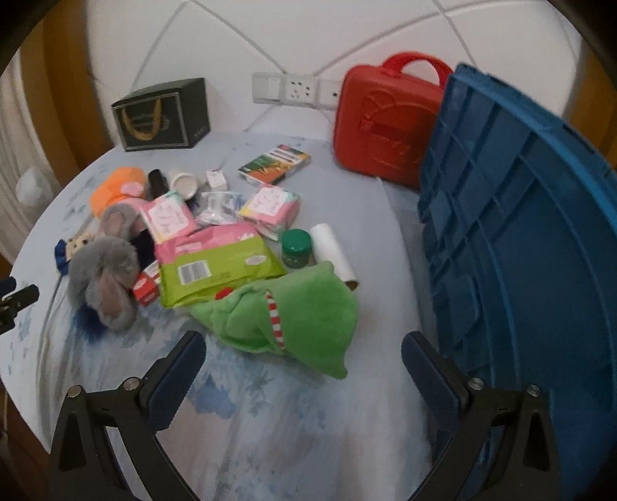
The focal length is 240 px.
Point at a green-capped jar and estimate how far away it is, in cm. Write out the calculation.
Position in the image: (297, 247)
Edges: (281, 250), (312, 247)
Size in pixels = √((312 − 281)² + (250 − 247)²) = 31 px
Real size ≈ 4.2 cm
Depth = focal length × real size / size in pixels = 240 × 4.2 / 31 = 32.5 cm
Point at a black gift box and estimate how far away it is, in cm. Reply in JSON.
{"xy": [162, 116], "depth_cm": 43.4}
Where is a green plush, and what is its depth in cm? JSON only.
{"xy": [293, 320], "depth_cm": 20.4}
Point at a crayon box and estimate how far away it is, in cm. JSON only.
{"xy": [274, 162], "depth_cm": 45.6}
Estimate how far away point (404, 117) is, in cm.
33.5
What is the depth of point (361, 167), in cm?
45.6
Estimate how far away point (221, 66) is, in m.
0.419
